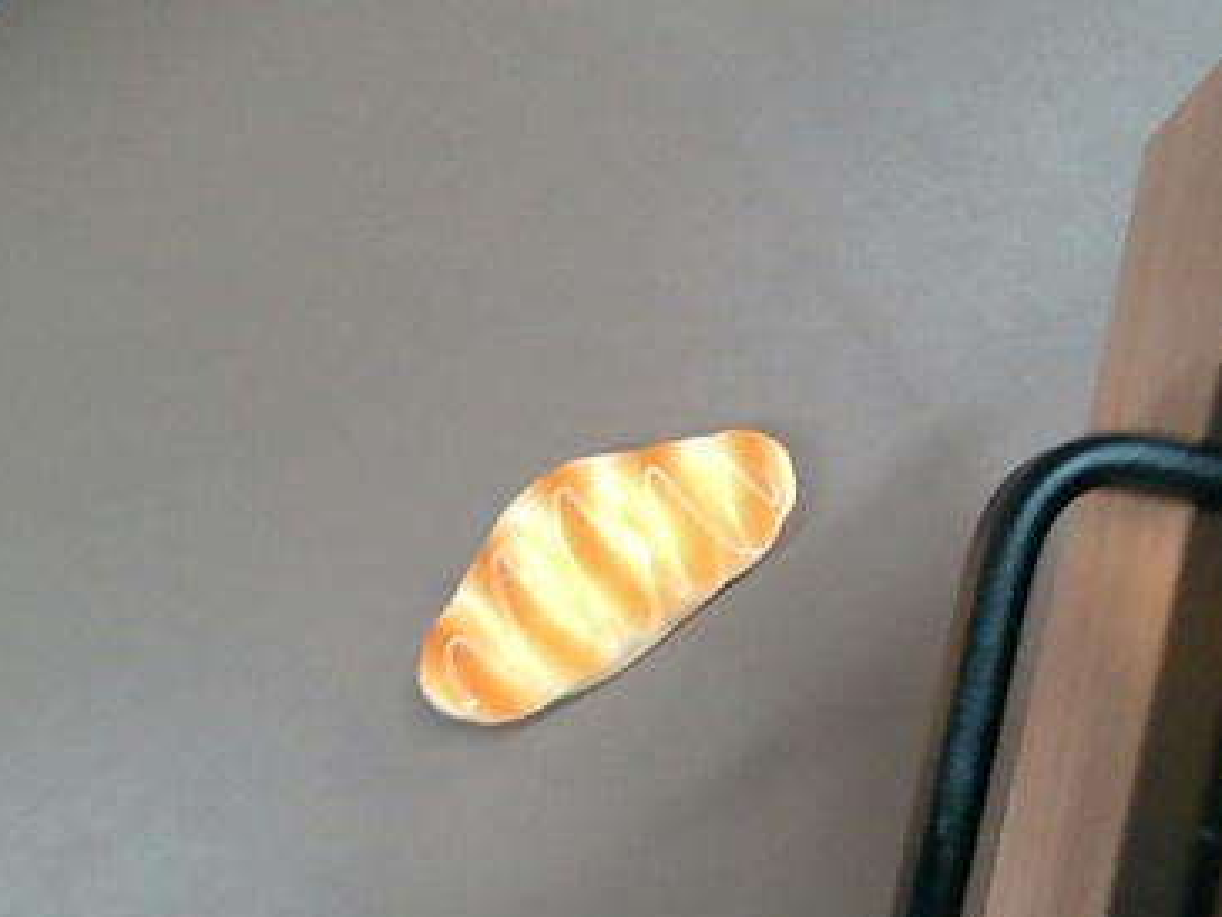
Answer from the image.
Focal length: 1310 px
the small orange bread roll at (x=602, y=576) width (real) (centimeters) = 6.0
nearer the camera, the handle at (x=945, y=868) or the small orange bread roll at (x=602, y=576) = handle
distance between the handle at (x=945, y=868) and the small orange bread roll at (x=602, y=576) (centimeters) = 21.5
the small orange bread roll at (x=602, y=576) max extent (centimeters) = 12.8
